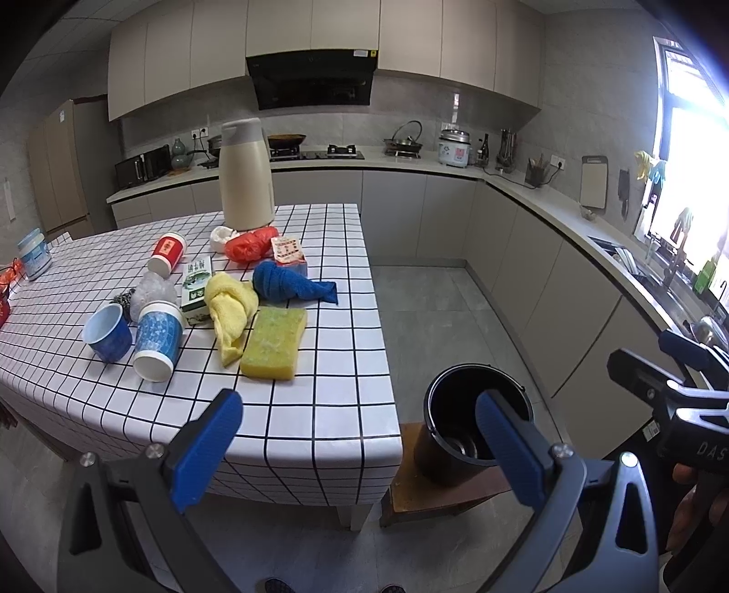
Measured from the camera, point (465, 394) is 59.7 centimetres away.
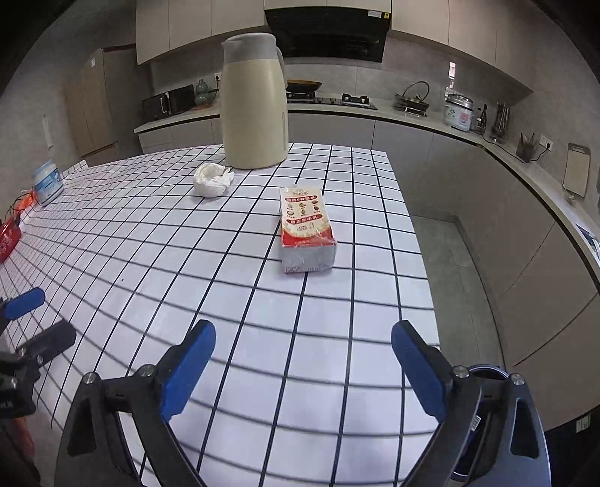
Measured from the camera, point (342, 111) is 126.5 centimetres away.
